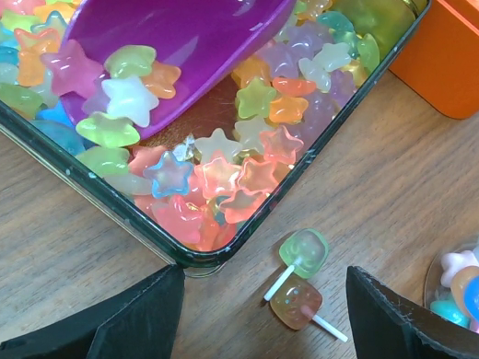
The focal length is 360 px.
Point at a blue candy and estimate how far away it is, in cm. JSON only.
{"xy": [446, 307], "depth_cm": 17.3}
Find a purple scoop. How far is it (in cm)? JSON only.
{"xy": [202, 33], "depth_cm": 16.0}
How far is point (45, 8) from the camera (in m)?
0.158
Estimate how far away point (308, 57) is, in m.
0.192
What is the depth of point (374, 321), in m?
0.109
